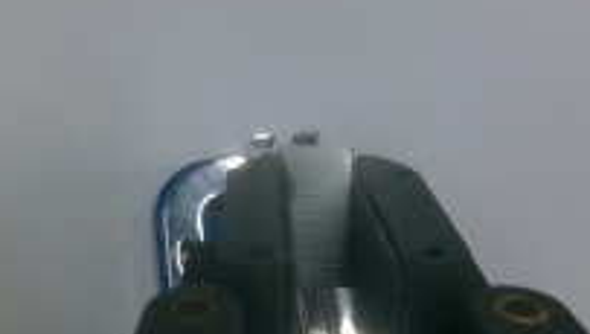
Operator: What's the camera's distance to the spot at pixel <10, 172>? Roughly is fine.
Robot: Somewhere near 6 inches.
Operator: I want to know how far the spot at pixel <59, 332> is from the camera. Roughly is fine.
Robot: I'd say 6 inches.
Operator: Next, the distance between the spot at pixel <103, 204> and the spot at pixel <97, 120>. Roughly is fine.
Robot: 1 inch or so.
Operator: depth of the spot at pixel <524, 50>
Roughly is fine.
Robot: Around 8 inches.
